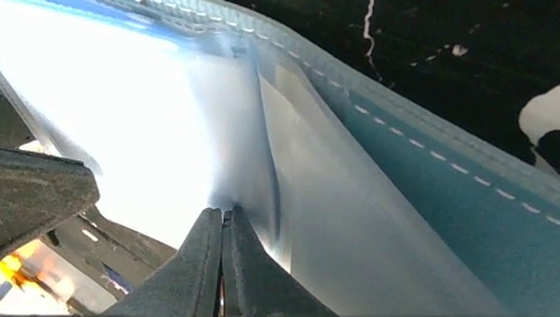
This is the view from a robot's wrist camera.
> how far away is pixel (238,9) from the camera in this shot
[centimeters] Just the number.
8.9
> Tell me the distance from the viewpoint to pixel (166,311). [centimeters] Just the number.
7.8
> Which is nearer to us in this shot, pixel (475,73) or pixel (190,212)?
pixel (475,73)
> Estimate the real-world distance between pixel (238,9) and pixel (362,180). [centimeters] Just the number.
3.6
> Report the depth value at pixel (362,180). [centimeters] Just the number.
9.7
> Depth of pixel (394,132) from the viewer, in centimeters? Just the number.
8.7
